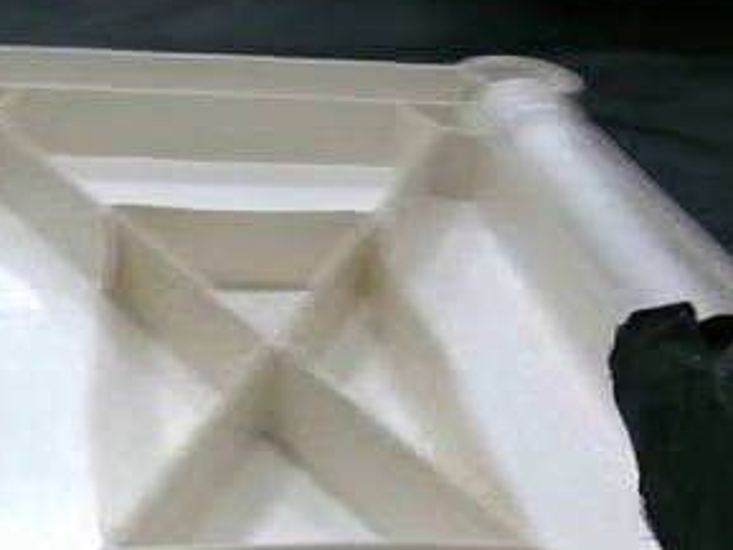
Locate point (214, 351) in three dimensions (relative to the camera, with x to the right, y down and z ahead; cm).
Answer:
(-4.5, 2.3, 30.4)

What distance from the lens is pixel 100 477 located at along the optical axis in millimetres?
265

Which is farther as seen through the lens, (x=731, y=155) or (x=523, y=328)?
(x=731, y=155)

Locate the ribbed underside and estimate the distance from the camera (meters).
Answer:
(247, 378), 0.279 meters

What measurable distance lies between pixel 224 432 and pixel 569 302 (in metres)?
0.159

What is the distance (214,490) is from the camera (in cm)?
26.4

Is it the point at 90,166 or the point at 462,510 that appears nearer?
the point at 462,510

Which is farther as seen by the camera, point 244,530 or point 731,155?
point 731,155

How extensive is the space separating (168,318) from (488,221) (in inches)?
6.39

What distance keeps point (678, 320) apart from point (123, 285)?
0.258m

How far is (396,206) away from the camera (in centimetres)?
38.9

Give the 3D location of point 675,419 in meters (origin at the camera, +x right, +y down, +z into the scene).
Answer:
(0.027, 0.013, 0.099)

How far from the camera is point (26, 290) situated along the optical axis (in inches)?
13.33

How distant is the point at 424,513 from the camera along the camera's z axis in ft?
0.849

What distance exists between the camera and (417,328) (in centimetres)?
32.9

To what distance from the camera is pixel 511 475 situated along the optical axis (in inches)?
11.68

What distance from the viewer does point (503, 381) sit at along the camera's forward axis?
0.335 metres

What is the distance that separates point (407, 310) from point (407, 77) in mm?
210
